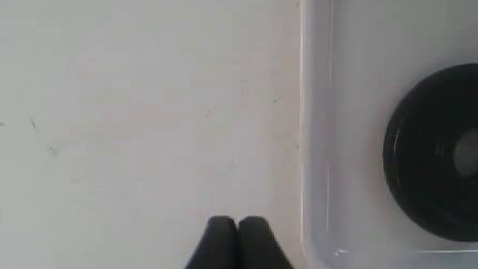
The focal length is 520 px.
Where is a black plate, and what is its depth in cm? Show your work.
Pixel: (475, 151)
Opposite edges: (473, 64), (473, 240)
Apparent span = 240 - 64 = 176 px
True span: about 8.9 cm
Distance = focal length * true span / apparent span = 520 * 8.9 / 176 = 26.3 cm
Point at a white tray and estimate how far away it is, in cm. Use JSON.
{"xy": [318, 97], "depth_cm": 27.2}
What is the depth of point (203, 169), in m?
0.27
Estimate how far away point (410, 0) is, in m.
0.27
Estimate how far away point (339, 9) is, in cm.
27.2
